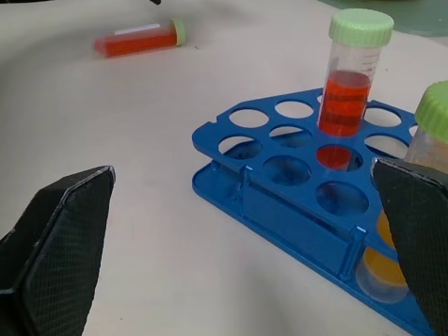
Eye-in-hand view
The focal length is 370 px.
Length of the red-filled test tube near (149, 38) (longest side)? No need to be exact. 112 mm
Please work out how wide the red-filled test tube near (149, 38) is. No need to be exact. 32 mm
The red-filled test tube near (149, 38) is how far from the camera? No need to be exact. 459 mm
